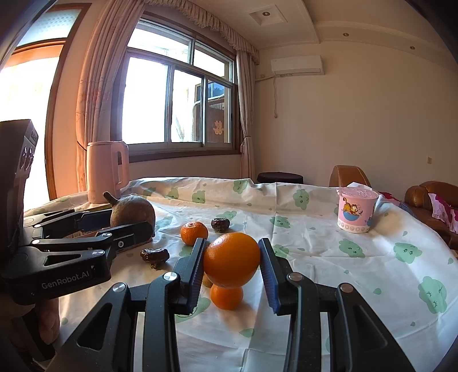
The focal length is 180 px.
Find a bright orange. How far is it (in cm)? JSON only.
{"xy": [225, 298], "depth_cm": 14.9}
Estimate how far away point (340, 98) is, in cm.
179.7
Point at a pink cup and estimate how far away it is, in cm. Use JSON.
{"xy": [357, 203], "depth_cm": 29.1}
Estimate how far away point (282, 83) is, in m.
2.202
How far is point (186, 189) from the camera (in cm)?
52.9
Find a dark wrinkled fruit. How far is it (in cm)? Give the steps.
Position in the image: (220, 225)
Edge pixels: (211, 225), (229, 225)
Size in pixels = 229 - 211 = 18 px
Physical size ≈ 3.5 cm
Distance from the camera = focal length × physical size / size in pixels = 180 × 3.5 / 18 = 35.0 cm
